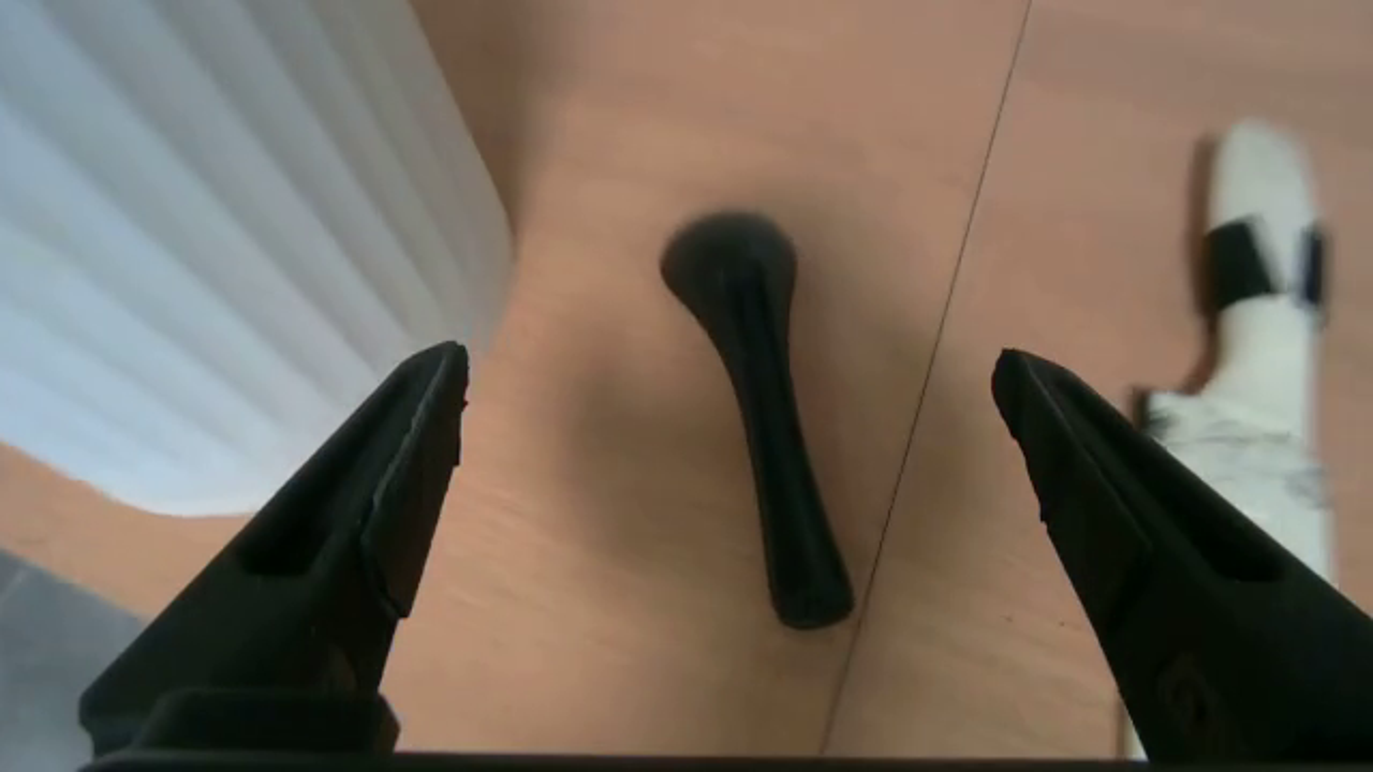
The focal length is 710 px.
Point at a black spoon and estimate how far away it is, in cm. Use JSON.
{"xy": [762, 451], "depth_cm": 19.9}
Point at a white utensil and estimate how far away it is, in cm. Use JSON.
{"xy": [1266, 408], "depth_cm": 19.8}
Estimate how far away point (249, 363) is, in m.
0.170
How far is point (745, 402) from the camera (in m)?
0.206
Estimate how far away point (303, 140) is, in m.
0.151
